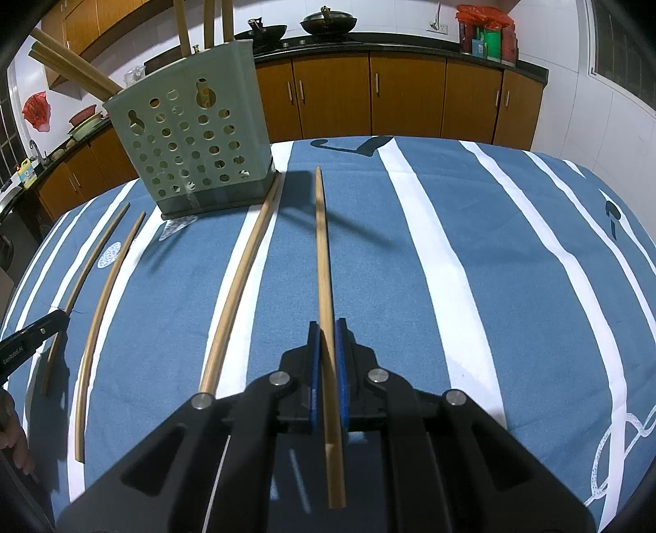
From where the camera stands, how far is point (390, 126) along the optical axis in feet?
4.013

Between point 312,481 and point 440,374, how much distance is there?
0.083 meters

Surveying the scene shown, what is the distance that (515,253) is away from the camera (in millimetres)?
160

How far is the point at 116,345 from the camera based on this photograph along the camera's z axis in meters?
0.134

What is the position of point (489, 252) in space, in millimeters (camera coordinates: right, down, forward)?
(124, -11, 163)

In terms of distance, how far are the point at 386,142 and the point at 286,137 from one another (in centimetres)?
117.6

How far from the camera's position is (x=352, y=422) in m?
0.066

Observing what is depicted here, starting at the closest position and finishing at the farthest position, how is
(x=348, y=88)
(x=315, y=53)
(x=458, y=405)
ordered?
(x=458, y=405)
(x=315, y=53)
(x=348, y=88)

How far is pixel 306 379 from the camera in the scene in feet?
0.270

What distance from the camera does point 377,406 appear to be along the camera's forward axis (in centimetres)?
7.0

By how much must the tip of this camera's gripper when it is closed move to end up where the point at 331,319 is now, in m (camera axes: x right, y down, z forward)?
(0.001, -0.007, 0.011)

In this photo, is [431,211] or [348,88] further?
[348,88]

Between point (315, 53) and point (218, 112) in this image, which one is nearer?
point (218, 112)

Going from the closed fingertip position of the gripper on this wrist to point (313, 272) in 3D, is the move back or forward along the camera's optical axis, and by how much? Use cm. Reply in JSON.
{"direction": "forward", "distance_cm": 3.6}

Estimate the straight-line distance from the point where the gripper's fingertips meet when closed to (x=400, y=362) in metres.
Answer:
0.040

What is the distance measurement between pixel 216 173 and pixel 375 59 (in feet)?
4.123

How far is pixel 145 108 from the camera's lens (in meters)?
0.132

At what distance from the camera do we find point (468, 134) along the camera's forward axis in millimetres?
1208

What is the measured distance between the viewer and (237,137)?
0.562ft

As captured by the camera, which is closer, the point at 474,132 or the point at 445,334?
the point at 445,334

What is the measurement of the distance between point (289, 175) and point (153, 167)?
14.2cm

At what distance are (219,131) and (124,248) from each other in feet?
0.527

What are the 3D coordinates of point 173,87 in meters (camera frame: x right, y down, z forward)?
(-0.114, -0.133, 0.125)

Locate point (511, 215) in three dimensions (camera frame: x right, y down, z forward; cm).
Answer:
(17.7, -5.0, 19.1)

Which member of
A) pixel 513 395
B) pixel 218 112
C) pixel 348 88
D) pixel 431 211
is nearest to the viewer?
pixel 513 395

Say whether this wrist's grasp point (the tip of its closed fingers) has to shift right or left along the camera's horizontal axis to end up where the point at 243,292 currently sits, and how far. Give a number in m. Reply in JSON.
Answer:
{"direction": "left", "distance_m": 0.055}

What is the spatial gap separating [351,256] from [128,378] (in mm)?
181
